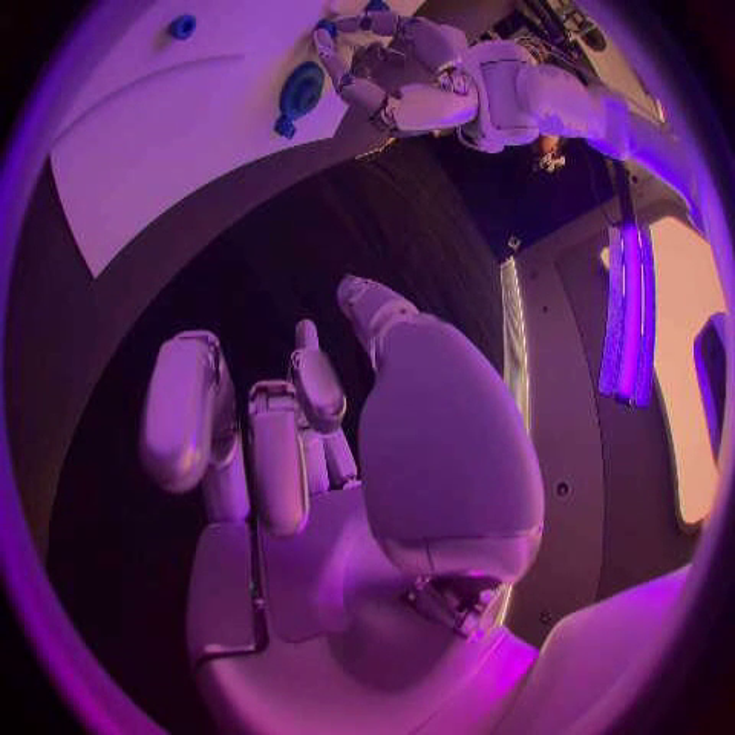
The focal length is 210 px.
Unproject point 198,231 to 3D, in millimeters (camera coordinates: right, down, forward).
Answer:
(-200, -131, 183)

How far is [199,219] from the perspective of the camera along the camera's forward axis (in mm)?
171

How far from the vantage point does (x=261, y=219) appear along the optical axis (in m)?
0.28

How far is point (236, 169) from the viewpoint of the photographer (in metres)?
0.17

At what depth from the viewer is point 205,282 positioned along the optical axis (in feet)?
0.74

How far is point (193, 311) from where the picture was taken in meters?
0.21

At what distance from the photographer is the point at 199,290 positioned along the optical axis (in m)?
0.22

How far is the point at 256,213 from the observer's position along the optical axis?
277 mm

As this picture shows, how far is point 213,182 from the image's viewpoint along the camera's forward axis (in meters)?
0.15

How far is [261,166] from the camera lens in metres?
0.20

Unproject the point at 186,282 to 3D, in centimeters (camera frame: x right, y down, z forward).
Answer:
(-23.3, -8.9, 20.4)
